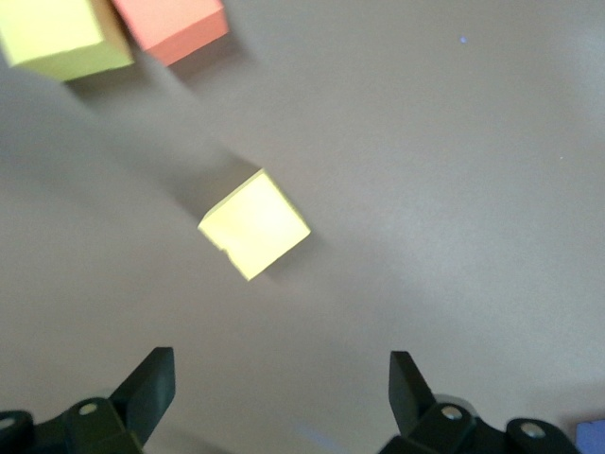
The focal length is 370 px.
Query: Find the true width of the yellow block at (x=252, y=224). Give it in metres.
Result: 0.063
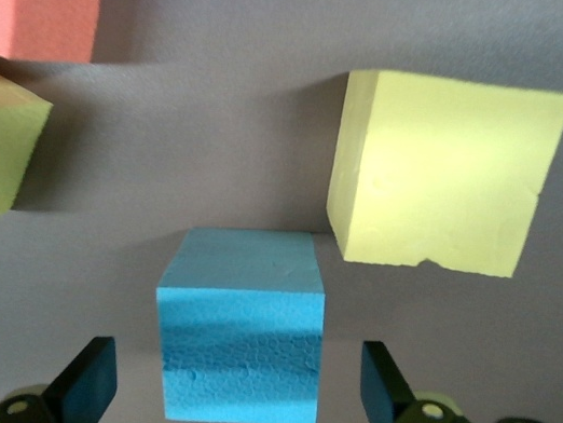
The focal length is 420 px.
Query: Find the true width of the cyan block at (x=242, y=291). Give it in metres.
Result: 0.058
